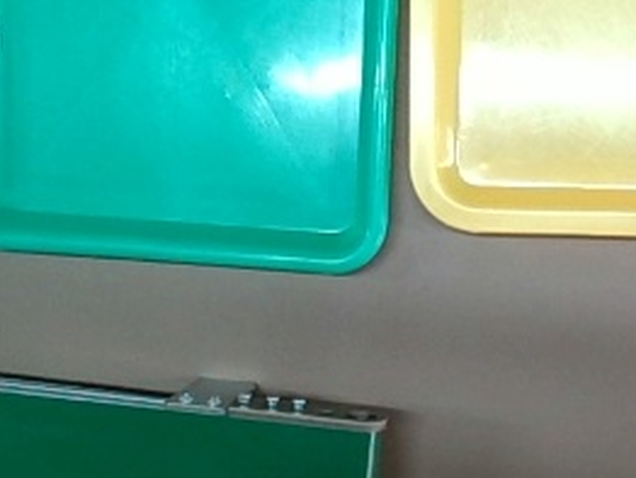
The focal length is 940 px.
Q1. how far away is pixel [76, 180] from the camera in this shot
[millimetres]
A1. 580 millimetres

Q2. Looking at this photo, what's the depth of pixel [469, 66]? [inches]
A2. 20.8 inches

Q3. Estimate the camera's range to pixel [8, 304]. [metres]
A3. 0.594 metres

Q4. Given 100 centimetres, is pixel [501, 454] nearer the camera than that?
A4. yes

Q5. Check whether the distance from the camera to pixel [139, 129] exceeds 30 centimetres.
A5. yes

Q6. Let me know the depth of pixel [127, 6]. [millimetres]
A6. 568 millimetres

